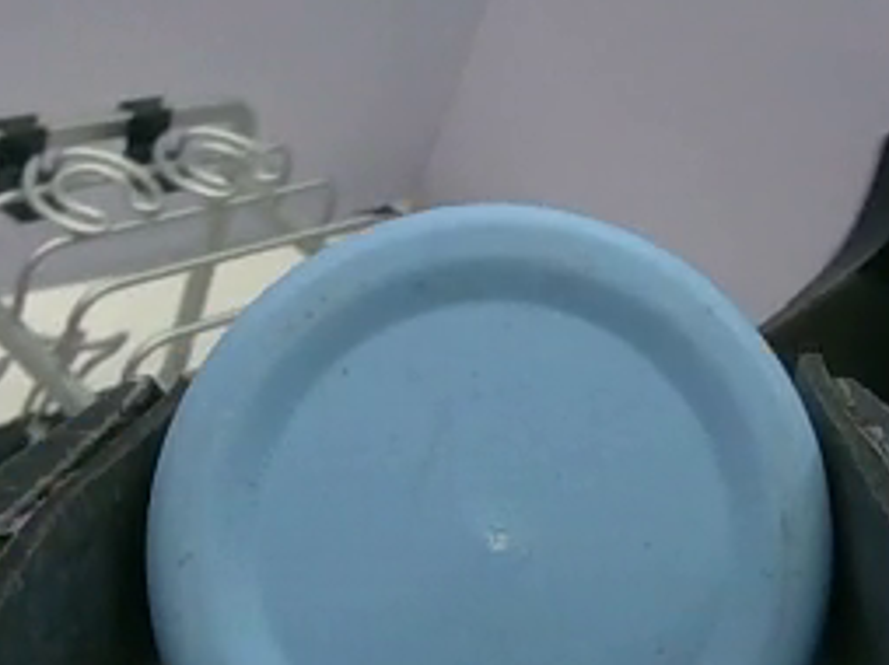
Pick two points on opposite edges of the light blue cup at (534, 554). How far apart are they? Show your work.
Actual size ~ 5.6 cm
Opposite edges: (148, 554), (827, 554)
Size in the image = 827 - 148 = 679 px
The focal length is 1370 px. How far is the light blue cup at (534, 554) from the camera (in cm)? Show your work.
Depth = focal length * actual size / size in the image = 1370 * 5.6 / 679 = 11.3 cm
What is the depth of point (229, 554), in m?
0.111
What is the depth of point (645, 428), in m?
0.118
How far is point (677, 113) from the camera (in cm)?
96.4
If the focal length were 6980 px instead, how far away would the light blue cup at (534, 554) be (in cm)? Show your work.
Depth = focal length * actual size / size in the image = 6980 * 5.6 / 679 = 57.6 cm
